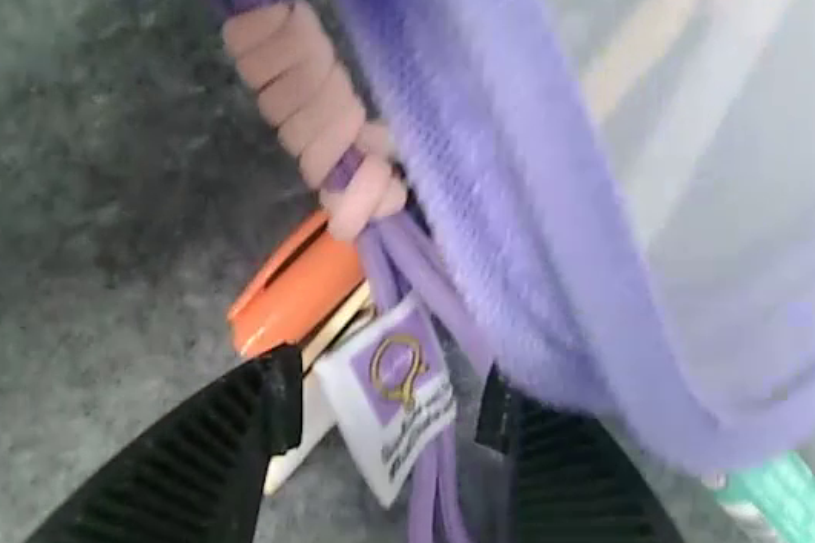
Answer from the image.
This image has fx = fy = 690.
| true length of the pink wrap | 43 mm |
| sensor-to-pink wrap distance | 127 mm |
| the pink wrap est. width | 16 mm |
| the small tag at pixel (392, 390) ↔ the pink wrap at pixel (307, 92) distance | 58 mm |
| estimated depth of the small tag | 130 mm |
